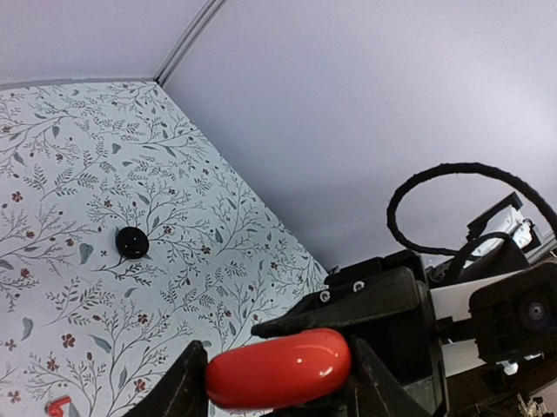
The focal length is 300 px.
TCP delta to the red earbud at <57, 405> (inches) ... 8.6 left, 7.0 down, 1.0 forward
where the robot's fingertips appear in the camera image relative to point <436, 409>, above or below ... above
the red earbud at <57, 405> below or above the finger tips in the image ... below
